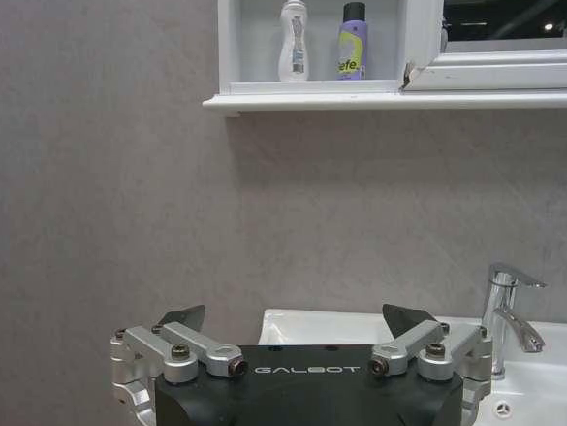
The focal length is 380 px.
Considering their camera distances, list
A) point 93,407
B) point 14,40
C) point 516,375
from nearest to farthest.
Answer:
point 516,375 < point 14,40 < point 93,407

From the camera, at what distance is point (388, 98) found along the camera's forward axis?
54.9 cm

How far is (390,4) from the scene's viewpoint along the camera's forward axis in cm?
64.1

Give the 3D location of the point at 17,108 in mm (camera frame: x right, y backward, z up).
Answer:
(-528, -746, 208)

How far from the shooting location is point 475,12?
1.867ft

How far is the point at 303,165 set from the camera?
696 millimetres

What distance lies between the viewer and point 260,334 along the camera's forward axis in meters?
0.756

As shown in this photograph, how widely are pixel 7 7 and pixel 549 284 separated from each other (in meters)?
1.125

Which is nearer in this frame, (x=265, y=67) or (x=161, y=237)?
(x=265, y=67)

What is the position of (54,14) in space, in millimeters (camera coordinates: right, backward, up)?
(-430, -713, 373)

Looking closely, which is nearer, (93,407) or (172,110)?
(172,110)

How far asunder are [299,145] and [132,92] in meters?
0.330

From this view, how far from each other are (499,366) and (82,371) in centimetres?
83.2

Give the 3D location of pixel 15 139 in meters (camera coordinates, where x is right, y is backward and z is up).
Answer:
(-0.540, -0.756, 0.149)

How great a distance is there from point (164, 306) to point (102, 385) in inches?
9.91

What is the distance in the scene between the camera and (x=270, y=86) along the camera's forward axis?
1.919ft

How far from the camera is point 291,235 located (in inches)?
28.26

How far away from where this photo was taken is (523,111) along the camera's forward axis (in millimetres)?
644

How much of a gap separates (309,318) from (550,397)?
0.397m

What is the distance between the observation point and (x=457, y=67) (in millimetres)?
538

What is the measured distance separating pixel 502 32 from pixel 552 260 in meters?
0.393

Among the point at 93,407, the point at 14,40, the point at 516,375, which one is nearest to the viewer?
the point at 516,375
